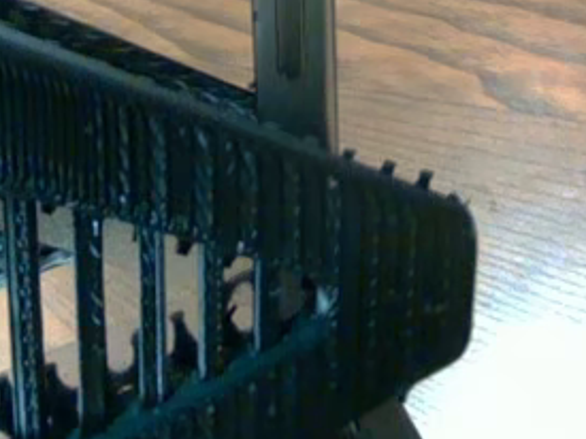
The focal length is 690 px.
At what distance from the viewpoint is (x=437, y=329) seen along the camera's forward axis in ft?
0.259

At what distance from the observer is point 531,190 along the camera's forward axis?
0.819 feet

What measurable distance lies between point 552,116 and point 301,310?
0.655ft

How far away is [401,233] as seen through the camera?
0.243 ft

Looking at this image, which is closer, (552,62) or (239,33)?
(552,62)

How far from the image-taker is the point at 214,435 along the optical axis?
0.223ft

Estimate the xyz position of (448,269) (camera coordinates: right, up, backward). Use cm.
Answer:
(1.7, -0.5, -7.8)

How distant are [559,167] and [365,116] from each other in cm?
8.4

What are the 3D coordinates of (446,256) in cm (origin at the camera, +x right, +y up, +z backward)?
(1.7, -0.4, -7.8)

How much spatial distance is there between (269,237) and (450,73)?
219 mm

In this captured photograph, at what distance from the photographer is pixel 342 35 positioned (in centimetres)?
30.1

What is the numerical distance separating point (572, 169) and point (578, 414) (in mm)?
84

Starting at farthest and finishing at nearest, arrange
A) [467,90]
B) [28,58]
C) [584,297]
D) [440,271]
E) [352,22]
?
[352,22] > [467,90] > [584,297] > [440,271] > [28,58]

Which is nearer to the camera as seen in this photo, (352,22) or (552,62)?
(552,62)

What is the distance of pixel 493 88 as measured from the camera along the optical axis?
257 millimetres

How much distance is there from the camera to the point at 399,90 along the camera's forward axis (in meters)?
0.283

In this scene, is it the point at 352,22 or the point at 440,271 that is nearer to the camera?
the point at 440,271

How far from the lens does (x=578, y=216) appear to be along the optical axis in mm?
240

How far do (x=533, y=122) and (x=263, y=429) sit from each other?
0.206 metres

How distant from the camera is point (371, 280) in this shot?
73mm

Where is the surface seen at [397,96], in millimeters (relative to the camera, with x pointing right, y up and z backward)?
(43, 51, -283)

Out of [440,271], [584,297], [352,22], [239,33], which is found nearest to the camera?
[440,271]
